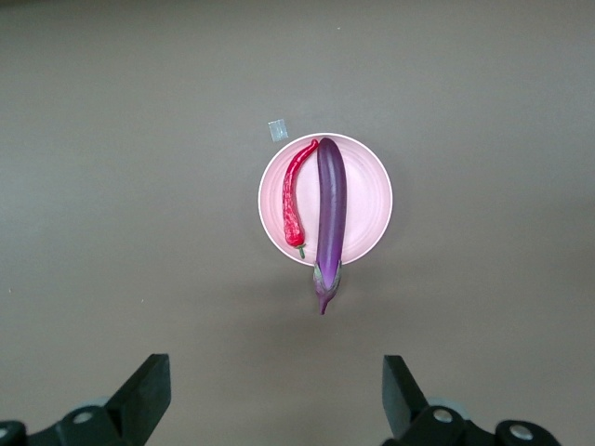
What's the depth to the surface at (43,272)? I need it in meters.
0.587 m
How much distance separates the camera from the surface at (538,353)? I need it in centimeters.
56.0 cm
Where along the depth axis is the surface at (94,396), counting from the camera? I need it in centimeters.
60.0 cm
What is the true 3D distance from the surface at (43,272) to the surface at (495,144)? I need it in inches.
29.3 in
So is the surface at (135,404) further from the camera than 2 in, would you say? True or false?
true
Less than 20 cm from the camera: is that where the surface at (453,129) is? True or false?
false
